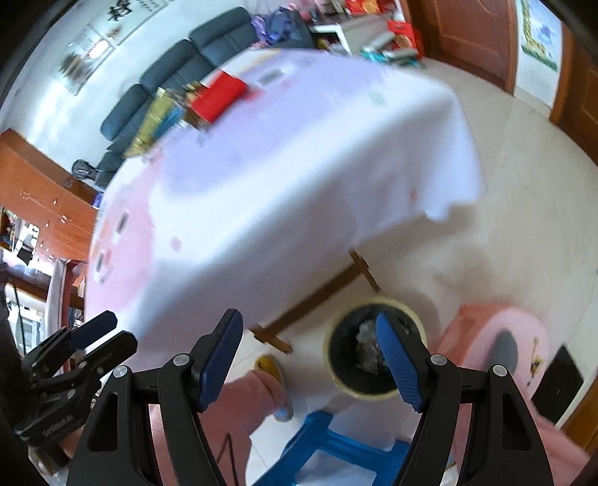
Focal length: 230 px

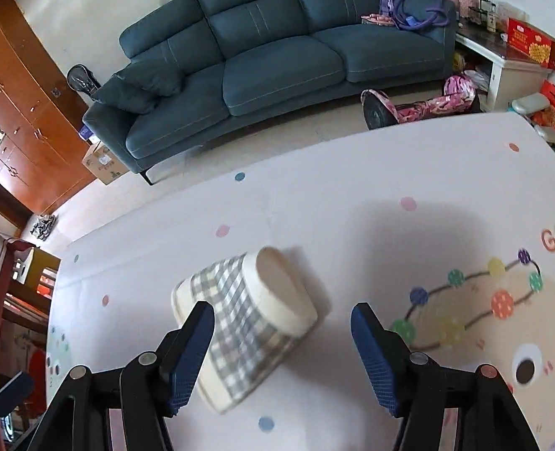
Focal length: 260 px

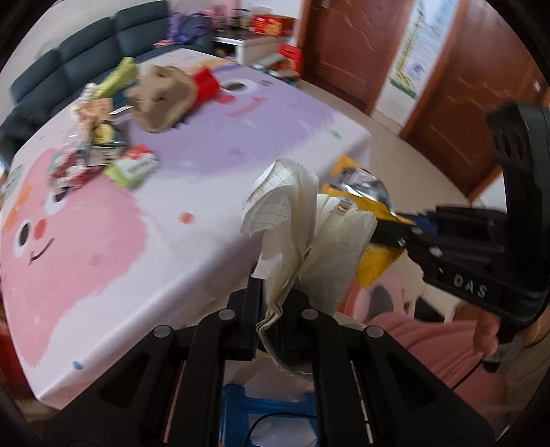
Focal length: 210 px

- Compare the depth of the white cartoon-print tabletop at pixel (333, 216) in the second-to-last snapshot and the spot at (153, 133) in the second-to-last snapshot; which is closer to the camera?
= white cartoon-print tabletop at pixel (333, 216) in the second-to-last snapshot
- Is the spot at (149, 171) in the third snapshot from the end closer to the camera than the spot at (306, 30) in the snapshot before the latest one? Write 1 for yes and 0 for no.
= 1
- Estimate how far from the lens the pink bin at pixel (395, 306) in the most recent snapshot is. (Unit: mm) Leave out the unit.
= 497
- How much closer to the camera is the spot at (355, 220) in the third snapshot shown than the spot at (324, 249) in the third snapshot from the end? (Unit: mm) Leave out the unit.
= 133
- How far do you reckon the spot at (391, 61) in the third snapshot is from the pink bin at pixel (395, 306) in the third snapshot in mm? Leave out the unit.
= 1698
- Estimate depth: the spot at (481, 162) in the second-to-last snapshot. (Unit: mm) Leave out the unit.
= 183
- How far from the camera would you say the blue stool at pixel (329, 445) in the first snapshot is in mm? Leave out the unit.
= 490
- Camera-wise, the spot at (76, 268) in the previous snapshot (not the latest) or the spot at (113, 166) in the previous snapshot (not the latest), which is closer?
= spot at (76, 268) in the previous snapshot (not the latest)
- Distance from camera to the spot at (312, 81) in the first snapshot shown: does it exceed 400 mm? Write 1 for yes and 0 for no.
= 0
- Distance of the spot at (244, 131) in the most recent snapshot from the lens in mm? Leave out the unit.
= 267
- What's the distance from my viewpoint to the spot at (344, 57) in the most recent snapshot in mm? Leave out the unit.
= 1517
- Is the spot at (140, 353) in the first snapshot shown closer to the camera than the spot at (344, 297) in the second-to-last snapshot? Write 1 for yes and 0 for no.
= 0
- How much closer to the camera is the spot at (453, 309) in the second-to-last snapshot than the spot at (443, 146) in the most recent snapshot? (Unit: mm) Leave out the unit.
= 1200
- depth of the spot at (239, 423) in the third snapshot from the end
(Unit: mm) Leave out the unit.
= 433
